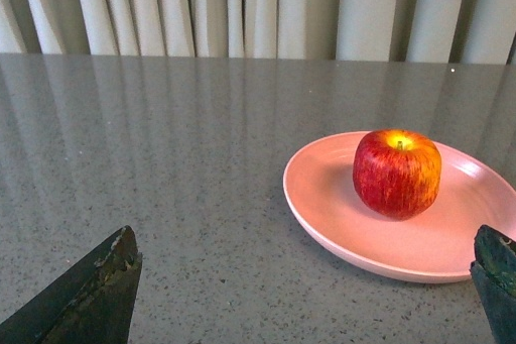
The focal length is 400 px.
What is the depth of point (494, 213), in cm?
33.2
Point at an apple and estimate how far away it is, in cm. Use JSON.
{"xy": [396, 173], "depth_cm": 30.2}
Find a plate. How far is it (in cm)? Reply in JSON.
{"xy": [444, 243], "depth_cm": 31.4}
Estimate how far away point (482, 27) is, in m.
0.690
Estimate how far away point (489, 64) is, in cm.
73.0
